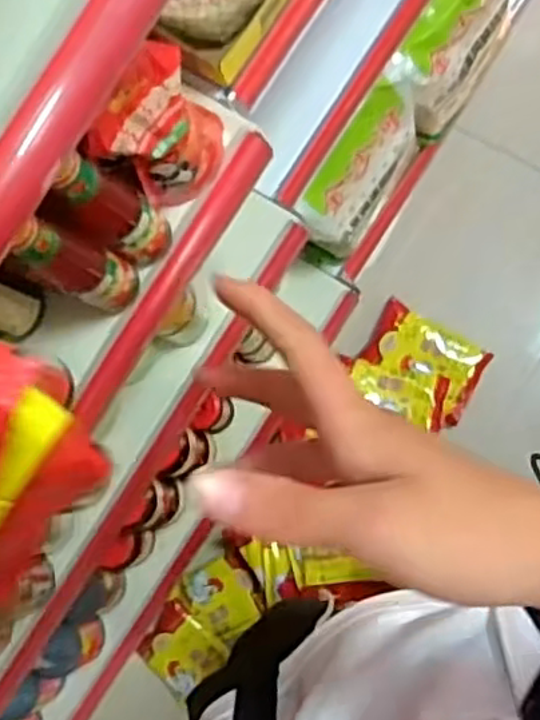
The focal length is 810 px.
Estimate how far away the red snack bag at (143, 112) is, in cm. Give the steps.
Endpoints: (174, 45), (98, 161)
Real span: about 11.5 cm
Span in the image = sqrt((174 - 98)^2 + (161 - 45)^2) = 139 px
Depth = focal length * real span / span in the image = 810 * 11.5 / 139 = 67.0 cm
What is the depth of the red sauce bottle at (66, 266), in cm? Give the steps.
Endpoints: (14, 240), (136, 297)
Real span: about 10.7 cm
Span in the image = sqrt((136 - 14)^2 + (297 - 240)^2) = 135 px
Depth = focal length * real span / span in the image = 810 * 10.7 / 135 = 64.2 cm
